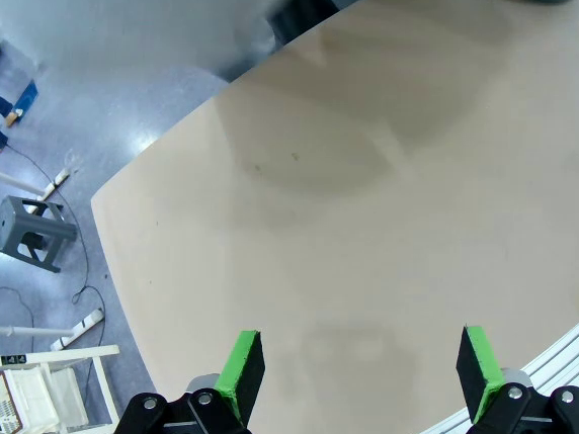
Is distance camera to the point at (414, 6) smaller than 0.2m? No.
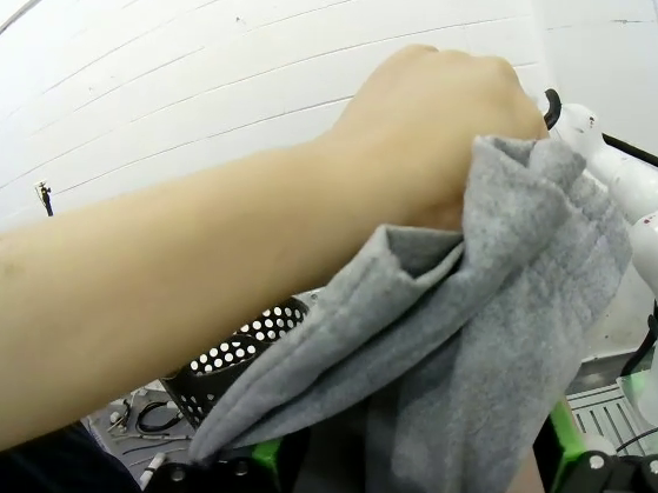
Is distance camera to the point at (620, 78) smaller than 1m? No.
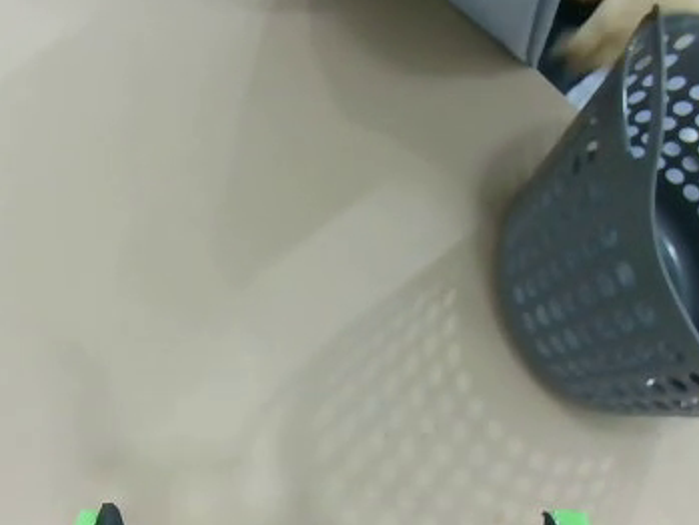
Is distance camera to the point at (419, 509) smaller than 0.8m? Yes.
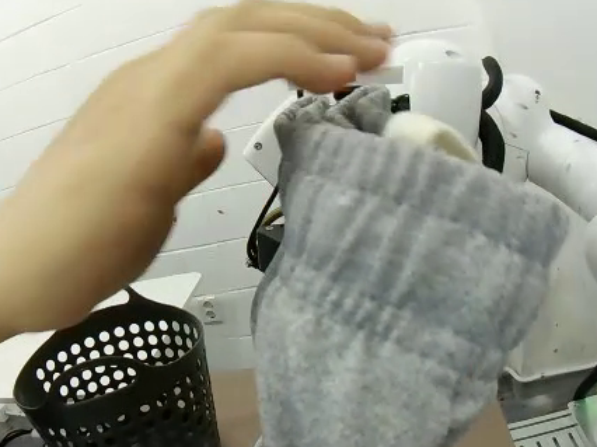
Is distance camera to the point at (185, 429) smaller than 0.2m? No.
